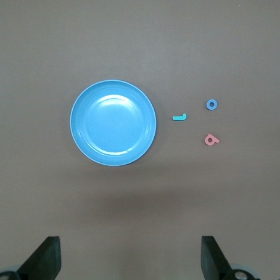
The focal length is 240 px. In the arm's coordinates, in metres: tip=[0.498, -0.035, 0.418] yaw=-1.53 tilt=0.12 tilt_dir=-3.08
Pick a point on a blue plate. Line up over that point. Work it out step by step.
Blue plate: at (113, 131)
Spot straight below the gripper: (141, 140)
Gap right in the picture ≈ -0.066 m
Gap up in the picture ≈ 0.023 m
Picture right, in the arm's axes = (cos(yaw), sin(yaw)) = (cos(-1.53), sin(-1.53)) = (0.041, -0.999)
Picture up, in the arm's axes = (-sin(yaw), cos(yaw)) = (0.999, 0.041)
Move = gap right × picture right + gap up × picture up = -0.066 × (0.041, -0.999) + 0.023 × (0.999, 0.041) = (0.020, 0.067) m
New position = tip + move = (0.498, -0.035) + (0.020, 0.067) = (0.518, 0.032) m
Length of the move = √(0.020² + 0.067²) = 0.070 m
Lined up to begin with (within 0.02 m)? 0.070 ≥ 0.02, so no
